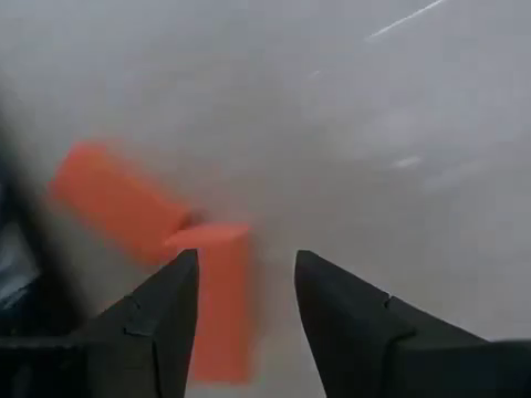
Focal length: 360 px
The forward distance from the fingertips along the approach axis to the orange-red block near (127, 208) is 2.1 in.
The off-center distance of the orange-red block near (127, 208) from the gripper centerline is 2.0 in left.
